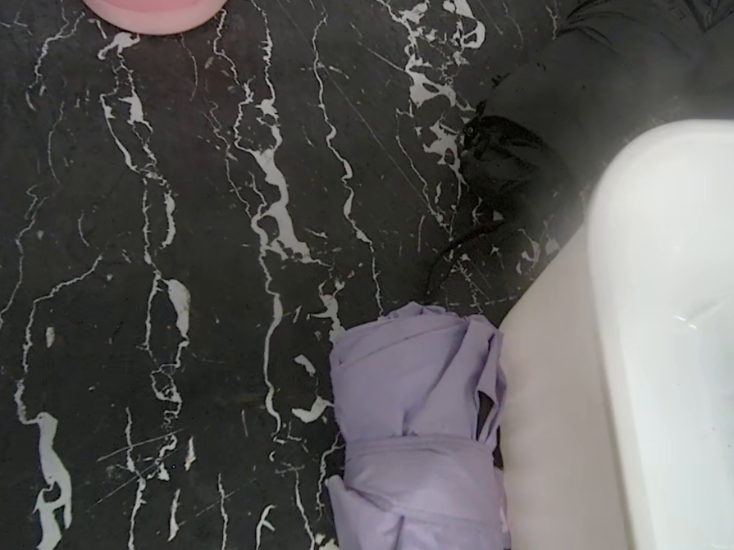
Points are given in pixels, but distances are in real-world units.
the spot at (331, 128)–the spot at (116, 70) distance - 4 inches.
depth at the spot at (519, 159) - 10 inches.
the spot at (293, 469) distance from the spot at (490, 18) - 11 inches.
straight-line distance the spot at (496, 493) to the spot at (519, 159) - 5 inches.
